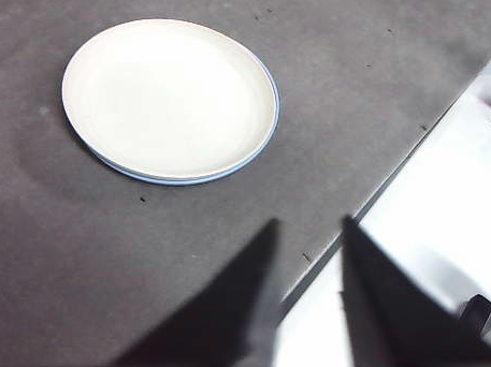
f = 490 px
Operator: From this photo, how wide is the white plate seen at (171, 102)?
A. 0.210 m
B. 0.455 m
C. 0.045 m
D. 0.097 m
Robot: A
